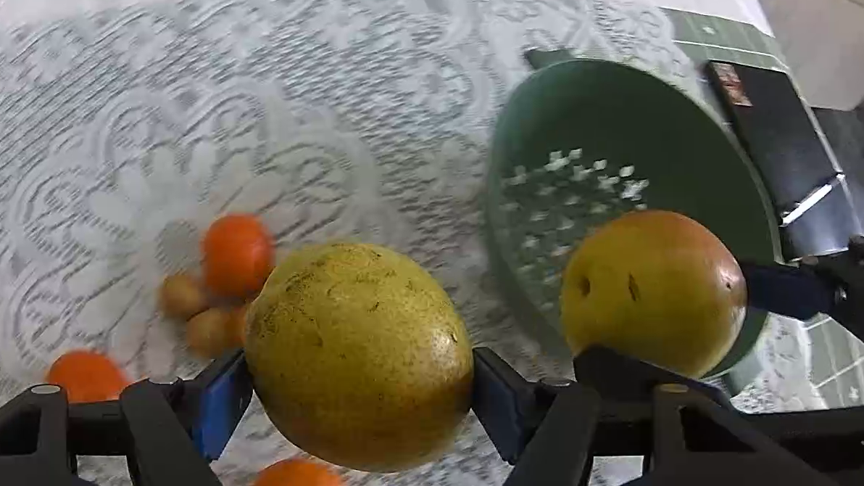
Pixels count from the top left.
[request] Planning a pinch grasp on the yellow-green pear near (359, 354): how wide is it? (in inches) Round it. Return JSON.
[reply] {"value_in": 2}
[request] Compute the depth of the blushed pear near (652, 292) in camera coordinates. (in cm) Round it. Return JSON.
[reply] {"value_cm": 15}
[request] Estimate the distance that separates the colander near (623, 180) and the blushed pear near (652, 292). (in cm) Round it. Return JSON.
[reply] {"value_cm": 24}
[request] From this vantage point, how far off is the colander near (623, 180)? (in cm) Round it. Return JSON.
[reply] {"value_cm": 35}
